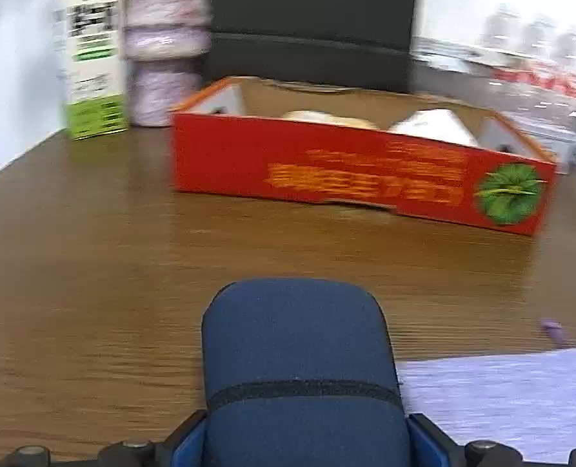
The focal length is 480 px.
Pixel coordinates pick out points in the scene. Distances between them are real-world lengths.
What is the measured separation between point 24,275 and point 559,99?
71.5 cm

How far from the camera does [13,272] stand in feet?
0.94

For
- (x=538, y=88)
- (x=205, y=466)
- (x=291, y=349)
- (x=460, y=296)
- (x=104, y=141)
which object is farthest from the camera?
(x=538, y=88)

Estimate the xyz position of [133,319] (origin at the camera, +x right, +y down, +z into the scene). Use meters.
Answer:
(-0.084, 0.045, 0.249)

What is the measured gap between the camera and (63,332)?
0.23m

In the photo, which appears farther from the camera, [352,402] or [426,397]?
[426,397]

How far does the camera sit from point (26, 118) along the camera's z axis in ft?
2.36

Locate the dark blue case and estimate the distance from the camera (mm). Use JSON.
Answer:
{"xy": [302, 409], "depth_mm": 125}

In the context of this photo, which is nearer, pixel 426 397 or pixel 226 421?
pixel 226 421

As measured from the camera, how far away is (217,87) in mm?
512

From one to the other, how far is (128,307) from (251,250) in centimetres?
9.7

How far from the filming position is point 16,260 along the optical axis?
0.30 metres

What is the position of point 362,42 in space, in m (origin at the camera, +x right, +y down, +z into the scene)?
(0.088, -0.239, 0.560)

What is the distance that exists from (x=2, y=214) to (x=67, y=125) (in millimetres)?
243

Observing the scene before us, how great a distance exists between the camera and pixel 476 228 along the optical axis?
386 mm

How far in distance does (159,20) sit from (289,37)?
161mm

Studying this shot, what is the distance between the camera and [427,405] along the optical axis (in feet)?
0.65

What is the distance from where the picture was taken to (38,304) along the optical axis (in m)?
0.26
